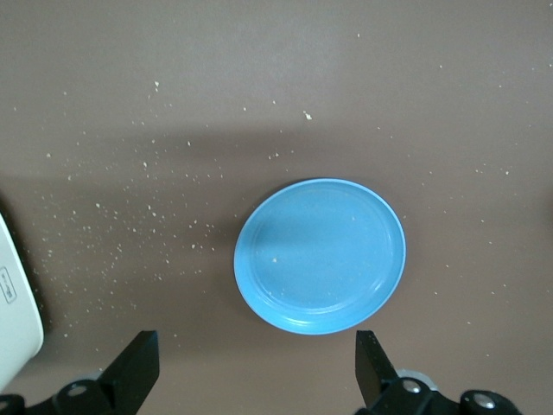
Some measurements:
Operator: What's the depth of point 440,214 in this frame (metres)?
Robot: 0.406 m
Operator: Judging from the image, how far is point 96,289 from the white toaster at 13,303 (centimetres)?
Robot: 7.7 cm
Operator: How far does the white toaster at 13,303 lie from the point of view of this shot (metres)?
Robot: 0.340 m
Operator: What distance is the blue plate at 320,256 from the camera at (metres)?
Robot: 0.400 m
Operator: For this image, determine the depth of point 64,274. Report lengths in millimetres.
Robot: 382 mm
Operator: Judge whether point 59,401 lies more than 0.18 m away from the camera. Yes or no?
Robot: no
